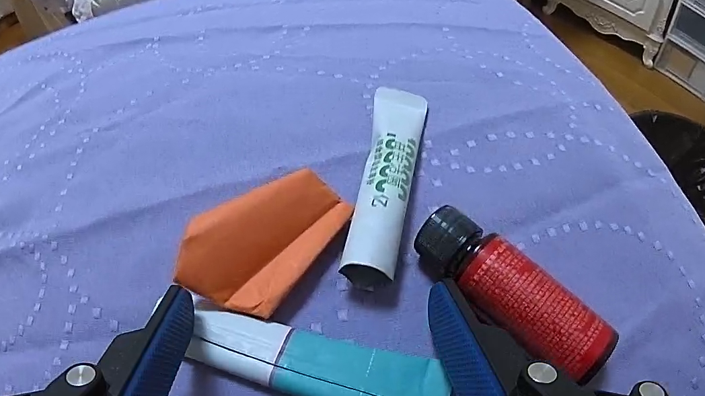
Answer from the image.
Question: Using depth, how far is the teal-and-white sachet near [323, 364] from the purple cloth near [101, 138]?
A. 18.0 inches
B. 6.0 inches
C. 10.4 inches
D. 3.5 inches
Answer: B

Question: What's the span of the orange paper along its longest direction?
A. 1.0 inches
B. 0.2 inches
C. 0.5 inches
D. 2.2 inches
Answer: D

Question: Teleop here, how wide is the orange paper so I can set the jaws?
A. 1.4 inches
B. 2.2 inches
Answer: A

